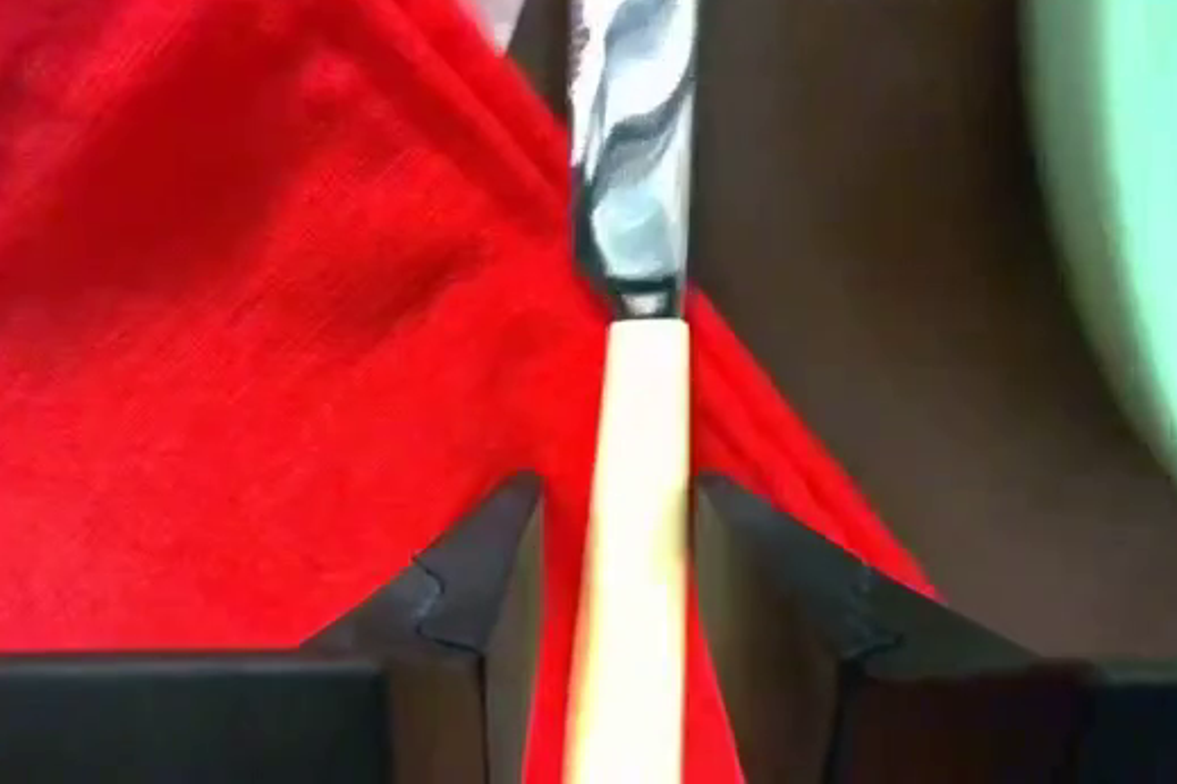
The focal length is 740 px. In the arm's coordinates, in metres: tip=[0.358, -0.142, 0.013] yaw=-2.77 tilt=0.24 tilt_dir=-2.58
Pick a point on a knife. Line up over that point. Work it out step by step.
Knife: pixel (636, 399)
Where the gripper would land: (626, 510)
Offset right in the image ≈ 0.000 m
Offset up in the image ≈ 0.019 m
Image right, in the arm's axes = (cos(yaw), sin(yaw)) = (cos(-2.77), sin(-2.77)) = (-0.932, -0.363)
Image up, in the arm's axes = (-sin(yaw), cos(yaw)) = (0.363, -0.932)
Move = offset right × image right + offset up × image up = 0.000 × (-0.932, -0.363) + 0.019 × (0.363, -0.932) = (0.007, -0.018) m
Target = tip + move = (0.358, -0.142) + (0.007, -0.018) = (0.365, -0.160) m
Distance to move = √(0.007² + (-0.018)²) = 0.019 m
Lined up to begin with (within 0.02 m)? 0.019 < 0.02, so yes
